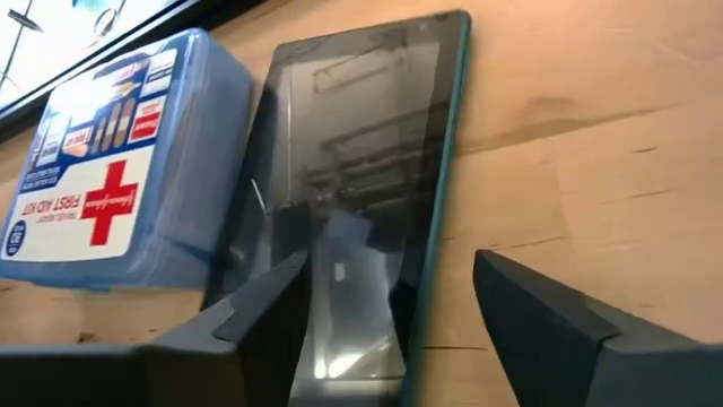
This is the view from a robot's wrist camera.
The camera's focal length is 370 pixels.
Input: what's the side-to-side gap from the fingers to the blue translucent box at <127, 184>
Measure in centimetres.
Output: 11.8 centimetres left
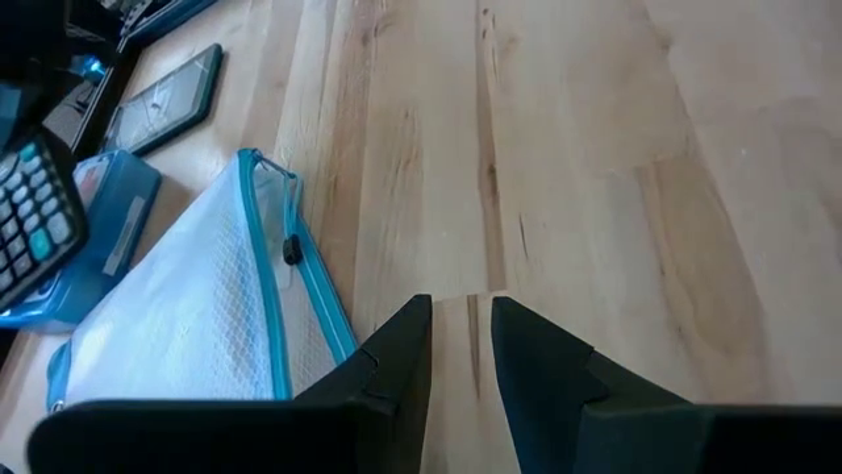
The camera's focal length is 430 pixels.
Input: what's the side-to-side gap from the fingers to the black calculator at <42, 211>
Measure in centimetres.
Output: 32.1 centimetres left
